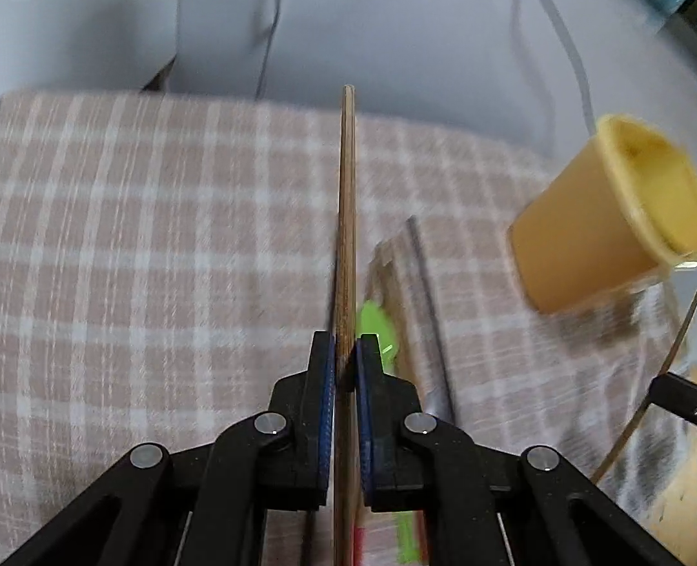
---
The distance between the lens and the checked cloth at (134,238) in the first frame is 224mm.
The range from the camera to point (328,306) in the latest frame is 251mm.
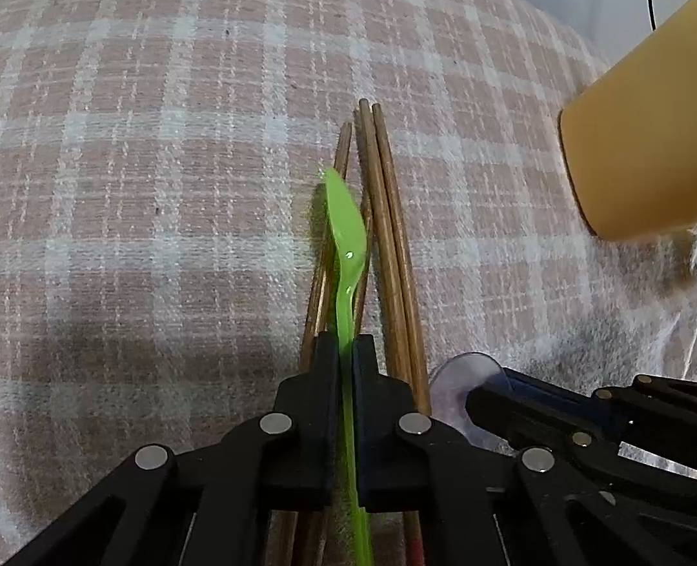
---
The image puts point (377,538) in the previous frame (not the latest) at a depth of 204mm.
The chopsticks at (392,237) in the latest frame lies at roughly 153mm from the camera.
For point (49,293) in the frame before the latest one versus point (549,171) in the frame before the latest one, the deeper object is point (549,171) in the frame before the latest one.
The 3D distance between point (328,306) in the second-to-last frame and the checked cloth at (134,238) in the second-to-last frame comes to 131mm.
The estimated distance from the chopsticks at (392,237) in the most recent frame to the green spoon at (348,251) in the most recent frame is 25mm.
